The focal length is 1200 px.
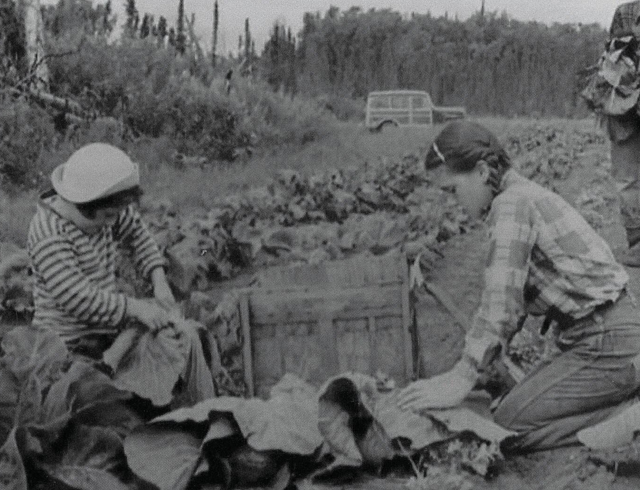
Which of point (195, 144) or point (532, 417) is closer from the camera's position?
point (532, 417)

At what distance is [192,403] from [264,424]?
2.04 ft

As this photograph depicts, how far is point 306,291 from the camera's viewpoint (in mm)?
5424

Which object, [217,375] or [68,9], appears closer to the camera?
[217,375]

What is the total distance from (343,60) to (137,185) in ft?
237

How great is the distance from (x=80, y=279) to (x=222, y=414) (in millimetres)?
1003

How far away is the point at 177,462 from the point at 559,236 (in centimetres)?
165

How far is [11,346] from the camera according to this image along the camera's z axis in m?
4.32

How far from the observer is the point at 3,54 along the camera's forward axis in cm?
1784

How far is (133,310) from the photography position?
4795 mm

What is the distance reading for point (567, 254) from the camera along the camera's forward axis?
15.0 ft

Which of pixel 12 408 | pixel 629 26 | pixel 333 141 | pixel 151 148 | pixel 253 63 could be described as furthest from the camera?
pixel 253 63

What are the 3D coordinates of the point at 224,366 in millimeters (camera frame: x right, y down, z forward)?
(-454, 578, 5707)

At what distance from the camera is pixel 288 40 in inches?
2638

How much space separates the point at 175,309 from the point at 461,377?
1.35 meters

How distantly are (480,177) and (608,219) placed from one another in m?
8.11

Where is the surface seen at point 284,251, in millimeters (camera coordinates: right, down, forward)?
(-258, 50, 8836)

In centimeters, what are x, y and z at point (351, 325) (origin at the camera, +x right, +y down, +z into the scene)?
(14, 36, 541)

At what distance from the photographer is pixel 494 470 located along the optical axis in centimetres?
446

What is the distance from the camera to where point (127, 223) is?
5.58 meters

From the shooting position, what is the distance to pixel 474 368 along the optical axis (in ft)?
14.4

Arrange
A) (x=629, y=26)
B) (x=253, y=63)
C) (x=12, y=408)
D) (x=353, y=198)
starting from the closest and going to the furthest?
1. (x=12, y=408)
2. (x=629, y=26)
3. (x=353, y=198)
4. (x=253, y=63)

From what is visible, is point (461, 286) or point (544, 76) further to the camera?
point (544, 76)
